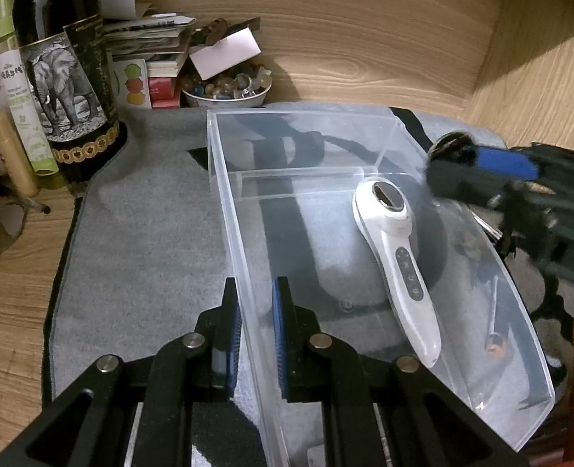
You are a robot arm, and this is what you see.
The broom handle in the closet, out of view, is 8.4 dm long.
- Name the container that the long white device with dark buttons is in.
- the clear plastic bin
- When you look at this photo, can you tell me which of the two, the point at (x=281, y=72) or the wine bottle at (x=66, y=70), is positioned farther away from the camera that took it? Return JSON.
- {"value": "point at (x=281, y=72)"}
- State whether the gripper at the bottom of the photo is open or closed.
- open
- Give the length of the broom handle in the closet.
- 8.4 dm
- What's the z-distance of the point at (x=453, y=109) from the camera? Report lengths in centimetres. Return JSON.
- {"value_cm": 44.9}
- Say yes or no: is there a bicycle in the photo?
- no
